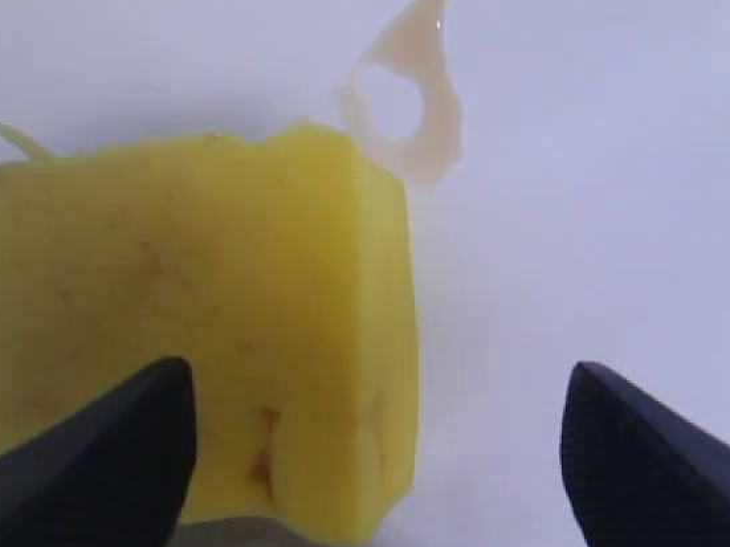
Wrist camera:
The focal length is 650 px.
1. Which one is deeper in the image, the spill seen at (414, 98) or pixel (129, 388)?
the spill seen at (414, 98)
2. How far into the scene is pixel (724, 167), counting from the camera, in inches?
about 7.6 inches
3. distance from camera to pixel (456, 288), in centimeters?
about 21.2 centimeters
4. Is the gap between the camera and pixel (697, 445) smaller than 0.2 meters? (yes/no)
yes
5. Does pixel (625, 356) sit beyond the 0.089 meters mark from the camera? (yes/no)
yes
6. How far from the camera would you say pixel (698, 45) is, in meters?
about 0.193 meters
